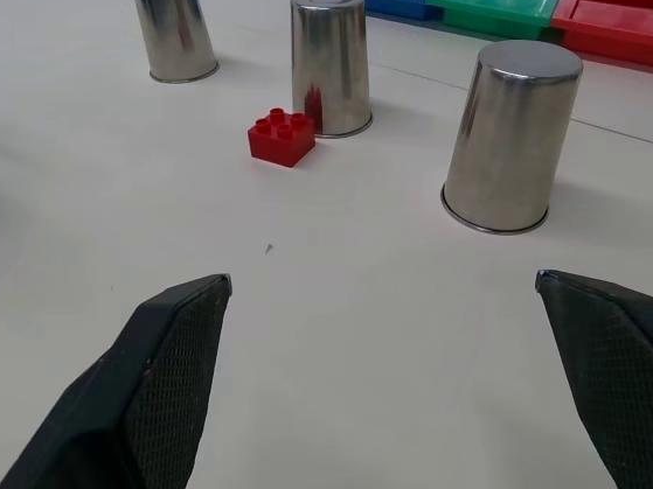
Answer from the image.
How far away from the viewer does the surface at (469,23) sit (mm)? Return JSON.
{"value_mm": 439}
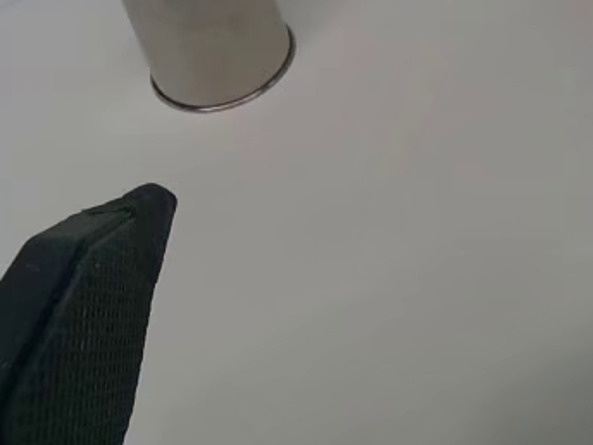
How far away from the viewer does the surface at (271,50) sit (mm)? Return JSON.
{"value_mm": 244}
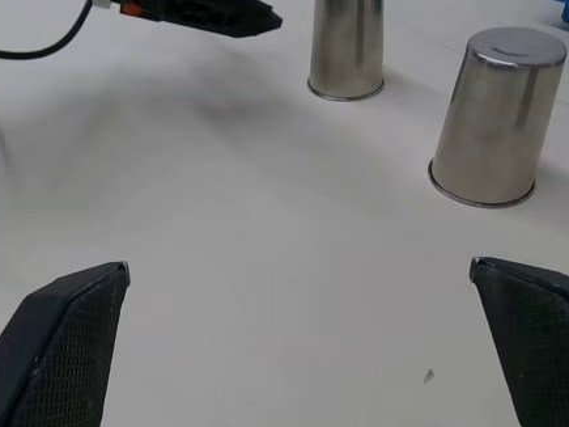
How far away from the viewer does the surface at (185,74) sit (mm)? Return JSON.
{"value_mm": 411}
